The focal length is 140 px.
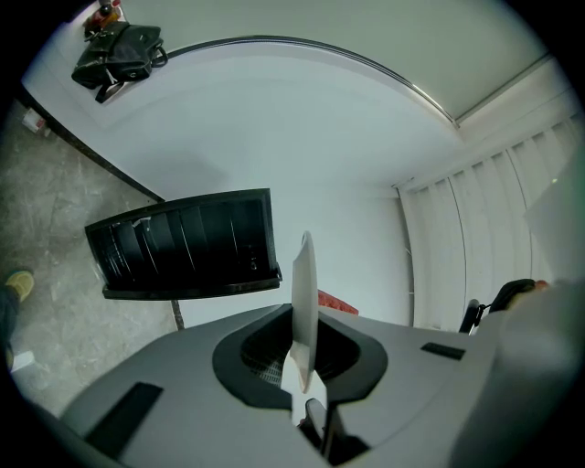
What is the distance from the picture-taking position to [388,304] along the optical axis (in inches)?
59.57

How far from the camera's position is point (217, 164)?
0.81m

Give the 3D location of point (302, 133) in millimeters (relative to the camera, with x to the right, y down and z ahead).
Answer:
(37, -592, 715)

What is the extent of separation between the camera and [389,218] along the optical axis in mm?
1651

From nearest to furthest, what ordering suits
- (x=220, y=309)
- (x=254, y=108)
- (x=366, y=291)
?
(x=254, y=108)
(x=220, y=309)
(x=366, y=291)

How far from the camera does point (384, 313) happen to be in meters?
1.49

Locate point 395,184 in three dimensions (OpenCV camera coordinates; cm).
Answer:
(139.0, -68.9, 162.6)

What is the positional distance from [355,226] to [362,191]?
46.6 centimetres

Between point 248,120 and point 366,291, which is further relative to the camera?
point 366,291

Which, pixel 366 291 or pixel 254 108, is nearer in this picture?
pixel 254 108

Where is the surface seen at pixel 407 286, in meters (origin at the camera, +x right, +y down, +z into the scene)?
(1.500, 0.719, 1.495)

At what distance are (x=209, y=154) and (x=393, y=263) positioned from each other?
2.21 metres

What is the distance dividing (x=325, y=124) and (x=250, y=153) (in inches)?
19.37

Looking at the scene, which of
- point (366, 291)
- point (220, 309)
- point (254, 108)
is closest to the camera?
point (254, 108)

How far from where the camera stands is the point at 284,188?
133.7 centimetres

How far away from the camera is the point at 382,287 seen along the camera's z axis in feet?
4.96

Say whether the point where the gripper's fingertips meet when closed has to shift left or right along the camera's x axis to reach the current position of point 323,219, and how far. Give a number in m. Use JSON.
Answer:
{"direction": "right", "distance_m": 0.277}

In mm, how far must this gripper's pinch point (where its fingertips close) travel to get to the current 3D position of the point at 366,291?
1692

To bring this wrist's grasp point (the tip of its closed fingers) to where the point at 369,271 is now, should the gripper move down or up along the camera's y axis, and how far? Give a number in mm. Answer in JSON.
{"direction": "down", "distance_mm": 404}

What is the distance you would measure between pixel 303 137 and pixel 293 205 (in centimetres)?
67.8

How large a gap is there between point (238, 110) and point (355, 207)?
144.4cm

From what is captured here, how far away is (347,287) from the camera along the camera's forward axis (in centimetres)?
140.3

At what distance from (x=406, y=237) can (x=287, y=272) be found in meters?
1.62

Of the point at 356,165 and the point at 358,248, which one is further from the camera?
the point at 358,248

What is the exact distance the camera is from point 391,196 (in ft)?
5.40

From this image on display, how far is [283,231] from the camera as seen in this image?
130.6 centimetres

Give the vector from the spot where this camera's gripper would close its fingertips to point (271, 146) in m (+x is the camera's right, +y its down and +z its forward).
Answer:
(-0.164, -0.602, 0.671)
